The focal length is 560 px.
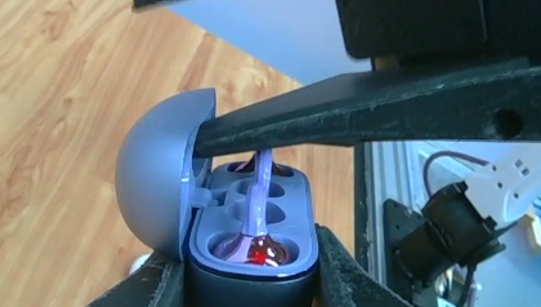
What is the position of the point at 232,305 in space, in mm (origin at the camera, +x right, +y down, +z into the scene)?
(-7, 29, 107)

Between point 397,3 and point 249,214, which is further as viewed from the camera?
point 397,3

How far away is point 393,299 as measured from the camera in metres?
0.09

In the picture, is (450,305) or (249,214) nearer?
(249,214)

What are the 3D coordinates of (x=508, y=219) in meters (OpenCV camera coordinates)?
(0.243, 0.068, 0.574)

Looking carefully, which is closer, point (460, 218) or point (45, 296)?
point (45, 296)

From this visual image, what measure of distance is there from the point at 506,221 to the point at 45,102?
489 millimetres

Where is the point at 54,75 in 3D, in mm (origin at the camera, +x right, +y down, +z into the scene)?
(-235, -84, 601)

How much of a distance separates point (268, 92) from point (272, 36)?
0.11m

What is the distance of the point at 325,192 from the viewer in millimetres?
720

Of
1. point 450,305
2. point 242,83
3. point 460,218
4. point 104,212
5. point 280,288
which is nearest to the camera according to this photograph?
point 280,288

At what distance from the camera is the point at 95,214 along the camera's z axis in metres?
0.52

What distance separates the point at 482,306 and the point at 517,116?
672mm

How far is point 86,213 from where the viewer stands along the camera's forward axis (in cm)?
51.0

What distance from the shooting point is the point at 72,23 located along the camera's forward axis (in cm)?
67.2

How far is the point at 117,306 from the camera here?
8.8 centimetres

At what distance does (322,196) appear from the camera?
2.331 feet

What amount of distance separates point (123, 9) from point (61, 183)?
0.32 meters

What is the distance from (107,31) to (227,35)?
216mm

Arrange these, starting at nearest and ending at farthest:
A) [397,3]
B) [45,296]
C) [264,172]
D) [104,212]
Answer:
[264,172]
[397,3]
[45,296]
[104,212]

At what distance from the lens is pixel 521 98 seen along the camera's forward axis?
0.14m

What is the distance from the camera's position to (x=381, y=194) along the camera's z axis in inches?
30.81

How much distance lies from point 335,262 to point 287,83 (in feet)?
2.44
